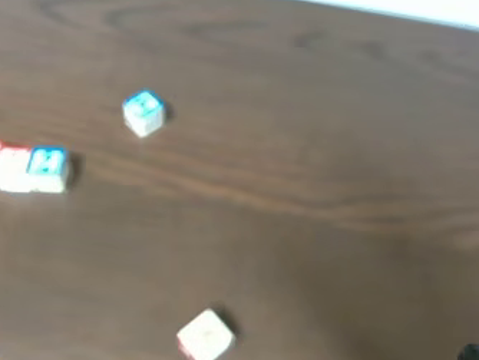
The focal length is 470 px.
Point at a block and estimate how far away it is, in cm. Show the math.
Position in the image: (142, 106)
Endpoints: (129, 97), (158, 126)
Apparent size = sqrt((158 - 129)^2 + (126 - 97)^2) = 41 px
True size ≈ 4.2 cm
Depth = focal length * true size / apparent size = 470 * 4.2 / 41 = 48.1 cm
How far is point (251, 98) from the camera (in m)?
0.531
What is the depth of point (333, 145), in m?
0.501
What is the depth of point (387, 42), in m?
0.597
